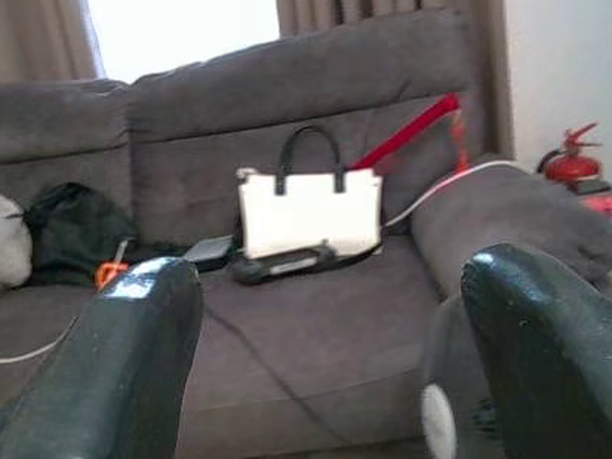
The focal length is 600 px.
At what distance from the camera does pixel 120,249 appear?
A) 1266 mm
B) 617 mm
A)
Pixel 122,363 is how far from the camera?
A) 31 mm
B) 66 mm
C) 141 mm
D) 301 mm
B)
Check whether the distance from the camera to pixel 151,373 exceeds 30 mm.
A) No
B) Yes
B)
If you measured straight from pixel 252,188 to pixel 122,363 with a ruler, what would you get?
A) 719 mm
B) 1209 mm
B)
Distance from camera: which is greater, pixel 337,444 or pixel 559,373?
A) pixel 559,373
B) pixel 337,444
B)
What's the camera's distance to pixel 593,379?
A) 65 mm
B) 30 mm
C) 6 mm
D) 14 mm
A)
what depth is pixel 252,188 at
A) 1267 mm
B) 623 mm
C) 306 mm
A)
